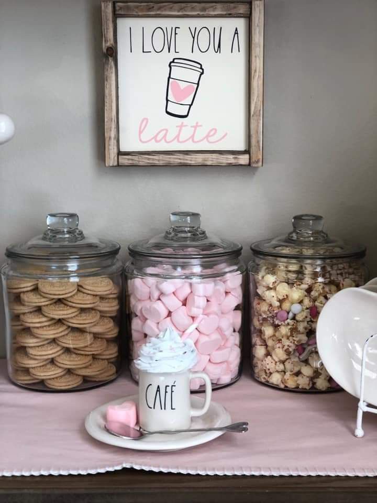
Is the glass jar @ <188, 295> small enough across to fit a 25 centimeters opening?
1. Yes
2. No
1
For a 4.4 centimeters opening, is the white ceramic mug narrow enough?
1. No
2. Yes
1
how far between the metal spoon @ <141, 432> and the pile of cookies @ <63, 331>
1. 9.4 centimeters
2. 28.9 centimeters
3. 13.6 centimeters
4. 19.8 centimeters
4
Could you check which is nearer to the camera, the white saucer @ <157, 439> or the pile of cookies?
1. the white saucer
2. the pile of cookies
1
